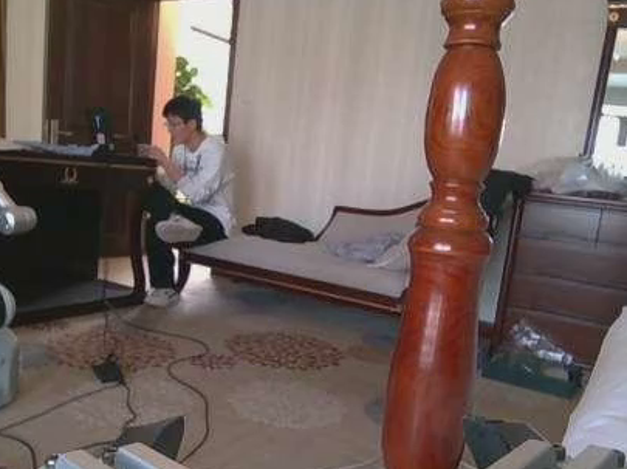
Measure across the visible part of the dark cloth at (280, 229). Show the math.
Actual size ≈ 42.2 cm
Endpoints: (252, 224), (313, 236)
Apparent size = √((313 - 252)² + (236 - 224)²) = 62 px
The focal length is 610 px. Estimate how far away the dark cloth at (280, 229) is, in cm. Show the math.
Depth = focal length · actual size / apparent size = 610 · 42.2 / 62 = 415.2 cm
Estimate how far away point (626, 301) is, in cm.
283.1
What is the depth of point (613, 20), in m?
3.095
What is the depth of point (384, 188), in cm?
389.7
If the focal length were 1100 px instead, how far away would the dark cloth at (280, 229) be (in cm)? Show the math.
Depth = focal length · actual size / apparent size = 1100 · 42.2 / 62 = 748.7 cm
